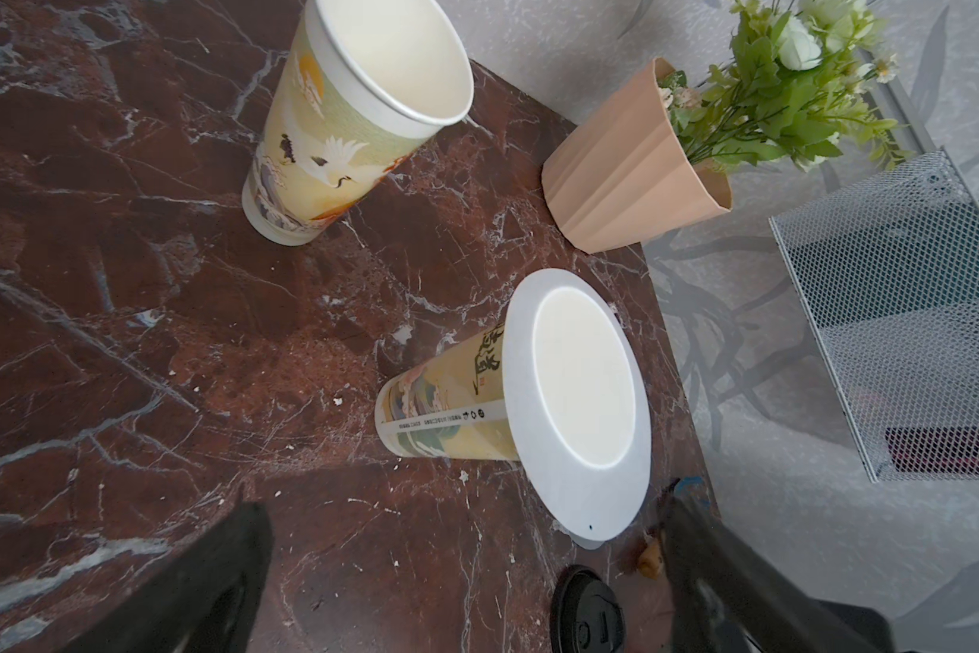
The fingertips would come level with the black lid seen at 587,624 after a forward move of 133 millimeters.
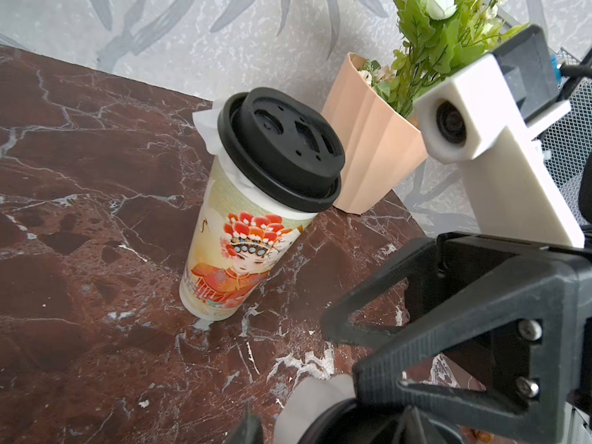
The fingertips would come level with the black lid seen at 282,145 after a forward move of 118 millimeters.
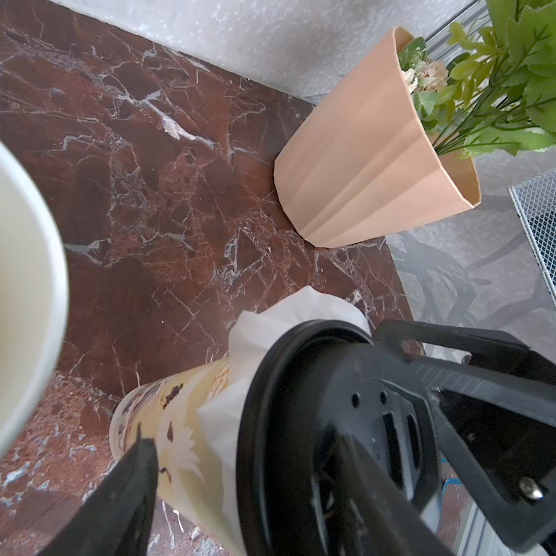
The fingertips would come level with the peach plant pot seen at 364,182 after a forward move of 265 millimeters.
